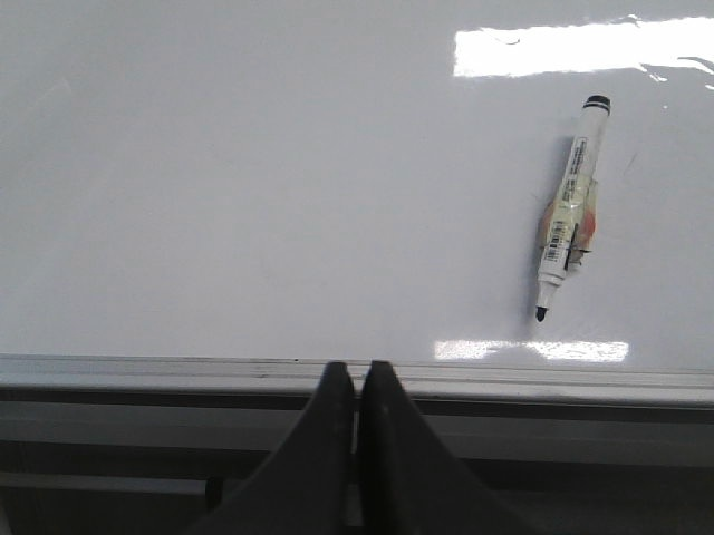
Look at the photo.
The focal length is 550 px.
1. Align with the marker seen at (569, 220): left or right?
right
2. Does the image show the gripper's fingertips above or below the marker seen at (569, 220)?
below
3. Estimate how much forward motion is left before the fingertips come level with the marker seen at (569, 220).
19.5cm
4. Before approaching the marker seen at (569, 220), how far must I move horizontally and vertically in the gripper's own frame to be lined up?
12.2cm to the right and 2.3cm down
